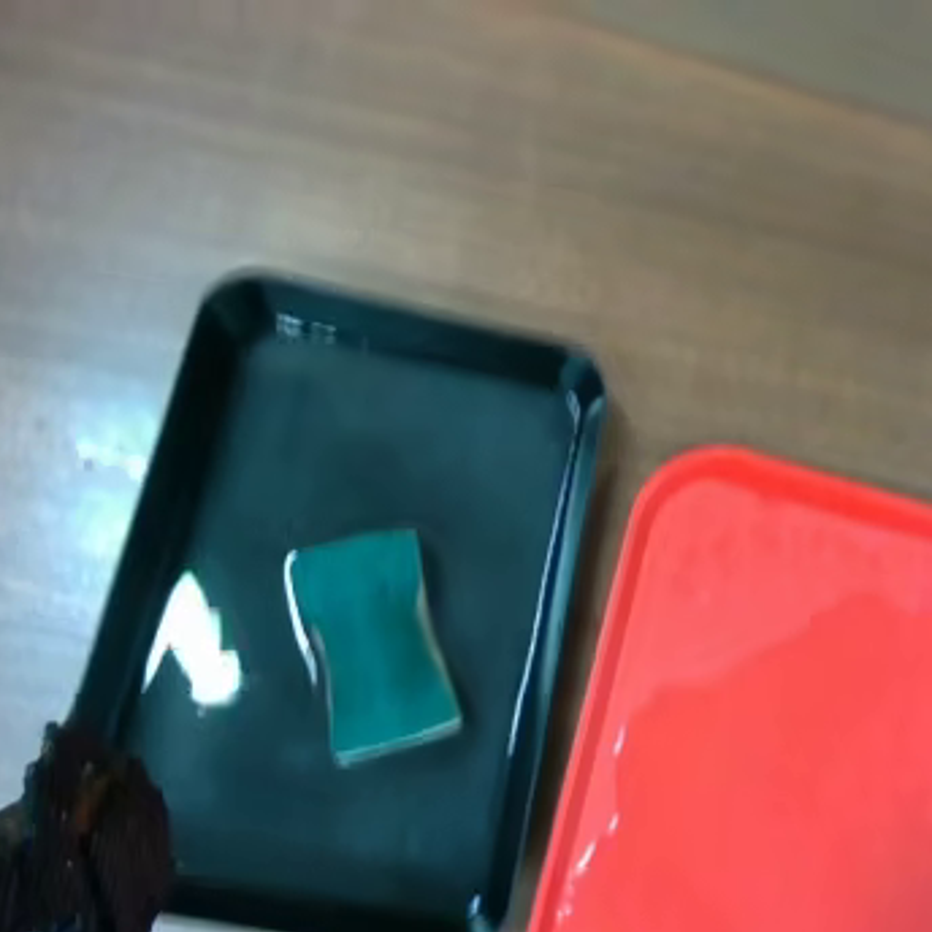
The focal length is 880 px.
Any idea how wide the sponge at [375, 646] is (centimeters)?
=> 5.6 centimeters
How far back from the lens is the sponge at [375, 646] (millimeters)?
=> 370 millimeters
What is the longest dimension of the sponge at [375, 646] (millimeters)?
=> 94 millimeters
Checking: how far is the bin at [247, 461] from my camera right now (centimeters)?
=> 41.0 centimeters
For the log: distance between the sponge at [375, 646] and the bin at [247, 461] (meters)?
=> 0.113 meters
